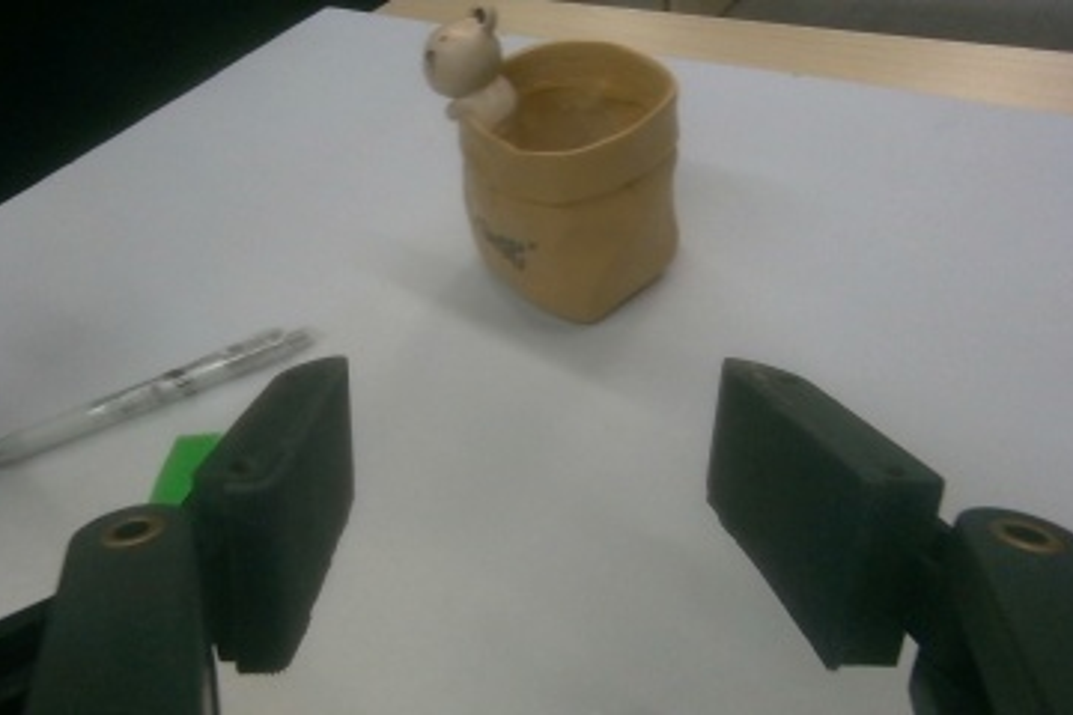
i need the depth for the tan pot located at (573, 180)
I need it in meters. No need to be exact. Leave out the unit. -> 0.20
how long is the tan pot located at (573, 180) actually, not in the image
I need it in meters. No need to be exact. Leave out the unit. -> 0.10
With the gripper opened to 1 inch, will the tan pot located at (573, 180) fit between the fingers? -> No
